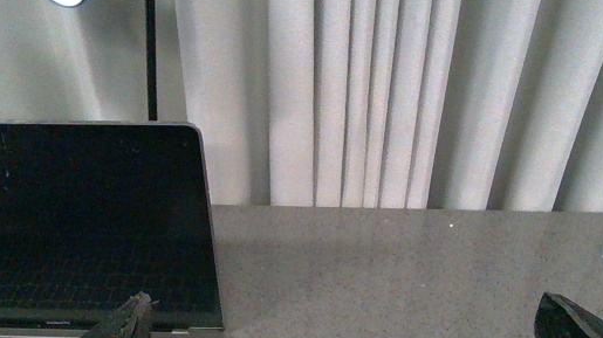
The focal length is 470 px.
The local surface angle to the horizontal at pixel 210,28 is 89 deg.
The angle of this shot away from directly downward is 63 deg.
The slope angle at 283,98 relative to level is 86 deg.
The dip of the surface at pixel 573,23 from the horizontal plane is 87 deg.
